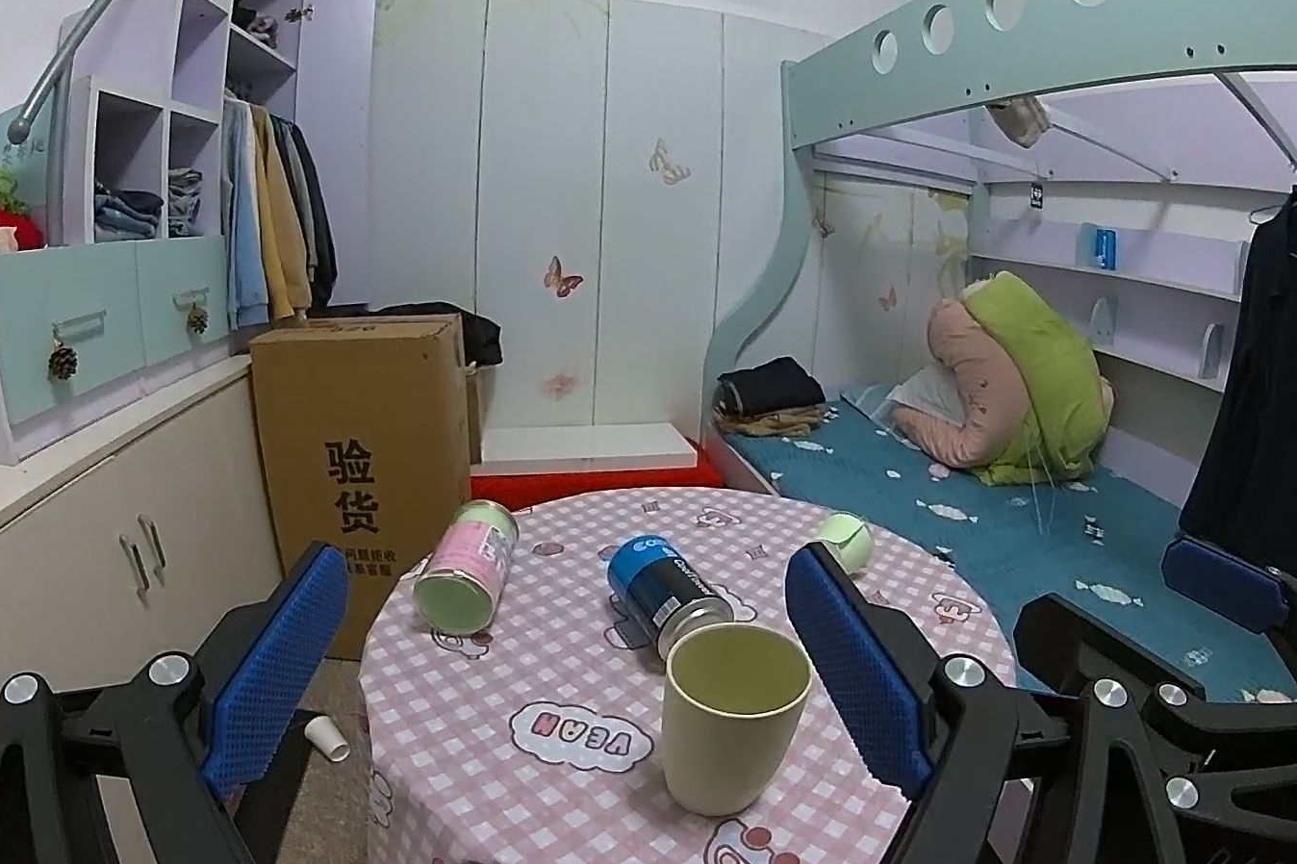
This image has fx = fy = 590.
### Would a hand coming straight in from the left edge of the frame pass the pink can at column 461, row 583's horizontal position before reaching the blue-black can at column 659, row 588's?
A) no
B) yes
B

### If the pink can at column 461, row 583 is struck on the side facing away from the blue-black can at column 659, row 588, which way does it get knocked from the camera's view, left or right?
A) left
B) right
B

